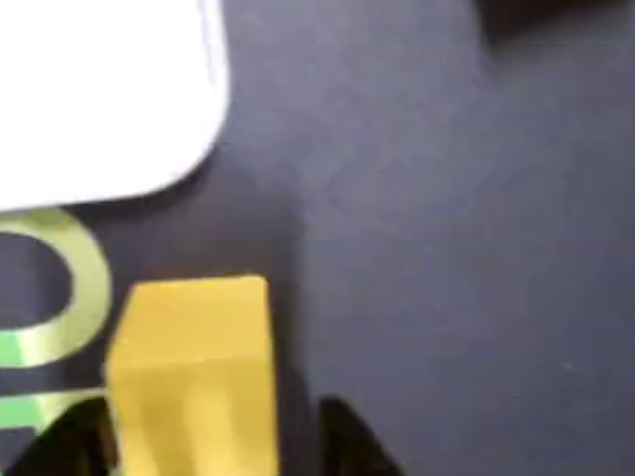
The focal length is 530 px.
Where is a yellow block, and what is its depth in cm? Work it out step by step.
Position in the image: (192, 366)
Edges: (109, 388), (273, 378)
Apparent span = √((273 - 109)² + (388 - 378)²) = 164 px
Actual span ≈ 2.2 cm
Distance = focal length · actual span / apparent span = 530 · 2.2 / 164 = 7.1 cm
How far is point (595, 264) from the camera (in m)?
0.087
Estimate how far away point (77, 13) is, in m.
0.069
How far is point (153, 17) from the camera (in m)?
0.070
